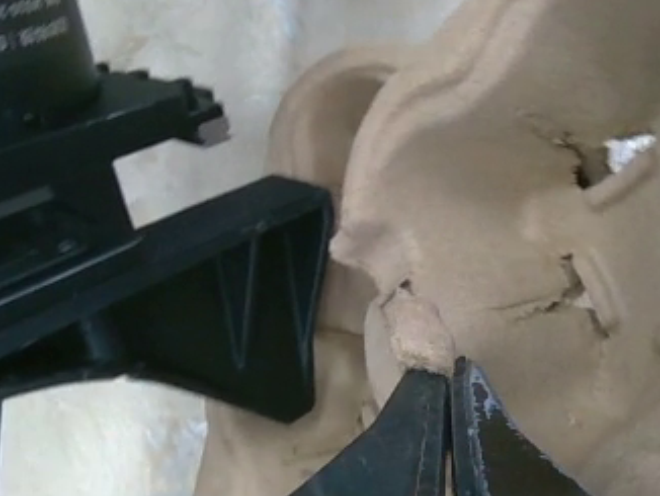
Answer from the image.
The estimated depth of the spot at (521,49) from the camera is 0.162 m.
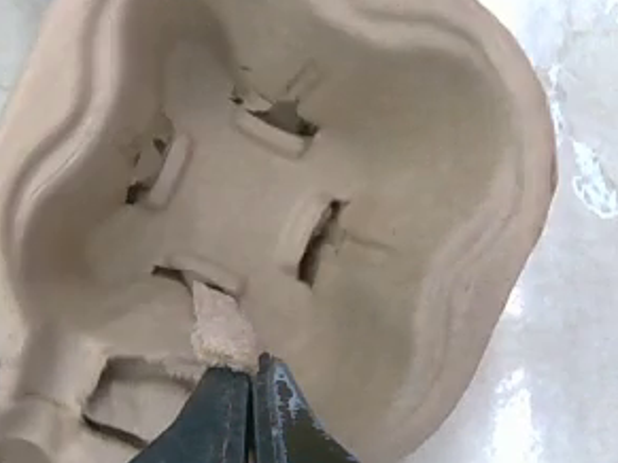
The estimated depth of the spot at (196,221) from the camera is 0.192 m.
